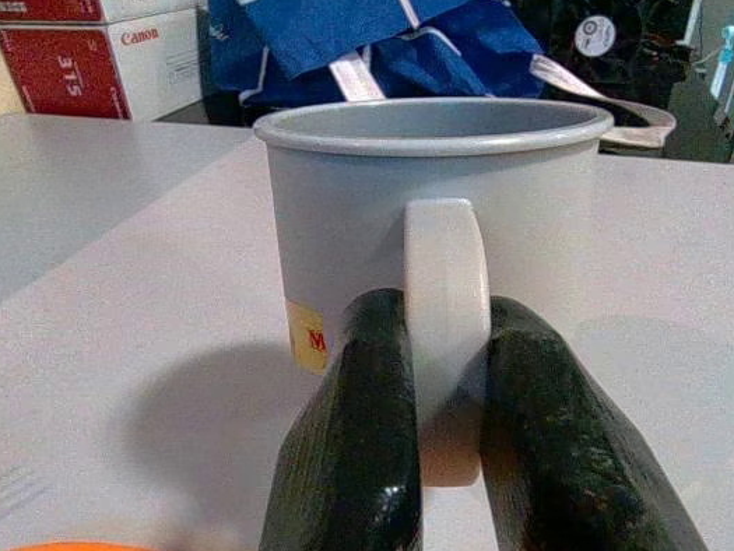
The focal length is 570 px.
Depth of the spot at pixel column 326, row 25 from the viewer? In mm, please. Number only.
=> 590
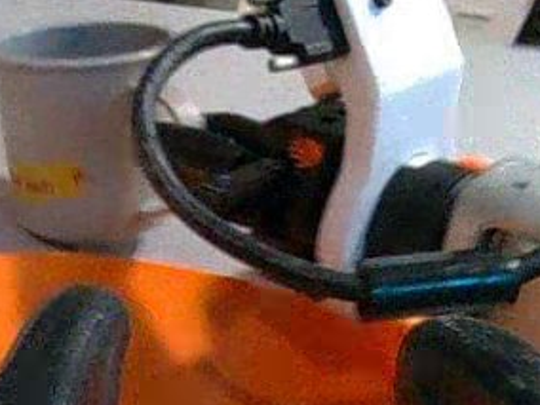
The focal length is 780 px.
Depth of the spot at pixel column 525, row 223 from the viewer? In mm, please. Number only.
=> 205
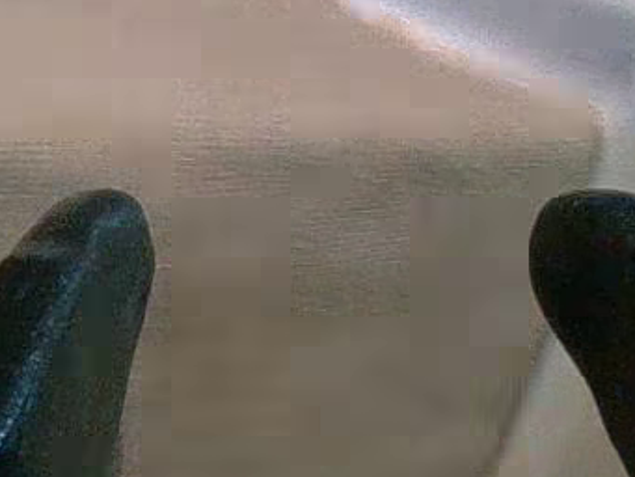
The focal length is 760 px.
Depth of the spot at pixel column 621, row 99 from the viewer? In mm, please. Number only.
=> 203
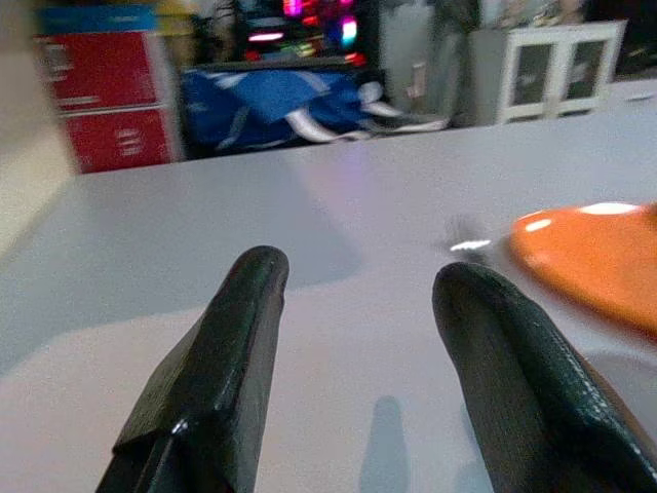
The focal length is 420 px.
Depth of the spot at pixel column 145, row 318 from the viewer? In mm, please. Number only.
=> 309
